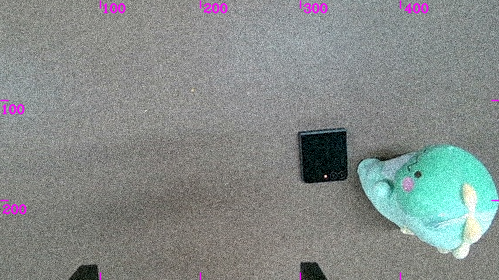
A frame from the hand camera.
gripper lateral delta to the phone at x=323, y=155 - Right by 175 mm.
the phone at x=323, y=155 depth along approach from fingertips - 376 mm.
